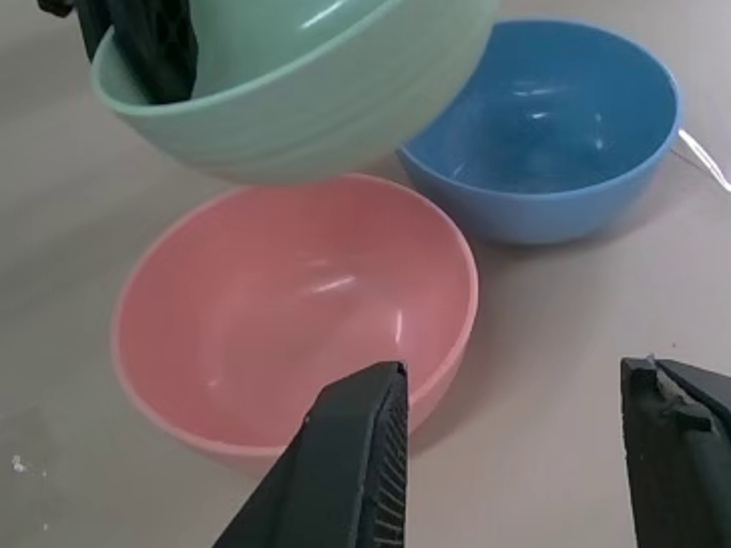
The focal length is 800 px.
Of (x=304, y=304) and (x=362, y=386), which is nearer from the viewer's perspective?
(x=362, y=386)

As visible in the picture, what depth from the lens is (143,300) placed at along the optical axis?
290 mm

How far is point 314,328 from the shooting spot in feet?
1.08

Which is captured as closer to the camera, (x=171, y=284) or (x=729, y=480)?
(x=729, y=480)

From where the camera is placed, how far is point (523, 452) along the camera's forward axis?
29.9 cm

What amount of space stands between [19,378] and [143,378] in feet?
0.39

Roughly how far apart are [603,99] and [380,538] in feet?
1.16

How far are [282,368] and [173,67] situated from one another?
126 millimetres

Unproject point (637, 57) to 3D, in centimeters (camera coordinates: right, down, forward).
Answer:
(12.8, -10.2, 36.4)

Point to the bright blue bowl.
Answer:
(545, 131)

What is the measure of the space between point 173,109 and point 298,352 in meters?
0.14

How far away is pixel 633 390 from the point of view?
8.9cm

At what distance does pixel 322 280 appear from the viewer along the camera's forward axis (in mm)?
336

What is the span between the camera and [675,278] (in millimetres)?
340

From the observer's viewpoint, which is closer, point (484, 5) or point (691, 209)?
point (484, 5)

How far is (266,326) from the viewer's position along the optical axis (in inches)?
12.89

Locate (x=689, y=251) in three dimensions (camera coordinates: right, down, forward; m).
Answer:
(0.148, -0.010, 0.349)

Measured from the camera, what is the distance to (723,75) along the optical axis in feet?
1.41
